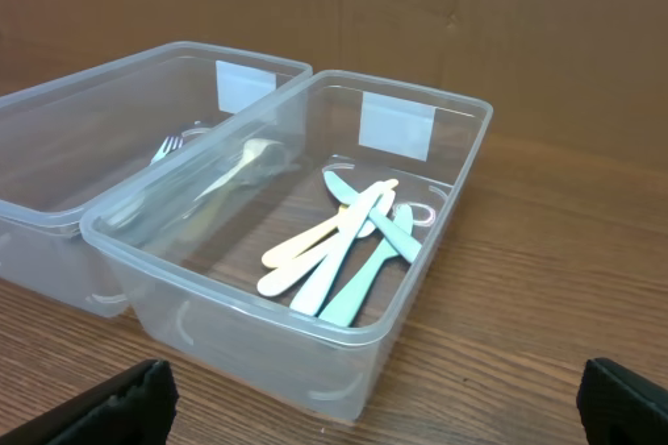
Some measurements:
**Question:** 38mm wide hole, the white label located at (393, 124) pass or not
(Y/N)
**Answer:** N.

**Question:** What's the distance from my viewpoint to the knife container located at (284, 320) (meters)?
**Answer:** 0.194m.

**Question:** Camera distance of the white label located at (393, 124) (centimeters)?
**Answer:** 46.4cm.

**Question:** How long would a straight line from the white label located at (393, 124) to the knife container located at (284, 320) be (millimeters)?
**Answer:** 315mm.

